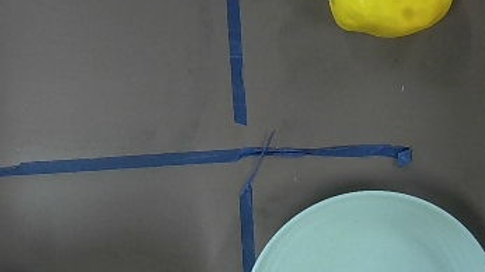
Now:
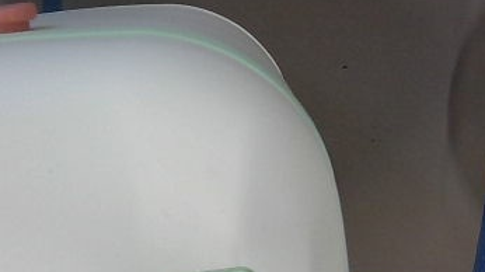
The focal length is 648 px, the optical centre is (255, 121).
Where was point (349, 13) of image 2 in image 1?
[131, 263]
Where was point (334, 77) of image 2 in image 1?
out of view
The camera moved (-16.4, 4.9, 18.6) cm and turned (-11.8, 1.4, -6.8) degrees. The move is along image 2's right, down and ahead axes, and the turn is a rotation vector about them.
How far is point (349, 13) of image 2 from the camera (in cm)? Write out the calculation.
Match in image 1: (131, 263)
Lens distortion: small
Without the rotation = (131, 263) rotated by (11.8, -1.4, 6.8) degrees = (109, 112)
Shift in x = 109 − 349 = -240 px
Pixels from centre = 109 − 255 = -146 px
Depth = (focal length × move right − pixels from centre × move ahead) ÷ shift = (648 × (-16.4) − (-146) × 18.6) ÷ (-240) = (-10627.2 − (-2715.6)) ÷ (-240) = -7911.6 ÷ (-240) = 33.0 cm
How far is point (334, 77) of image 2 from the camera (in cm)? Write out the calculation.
Match in image 1: out of view, so can't triangulate
Depth by eye ≈ 34.2 cm
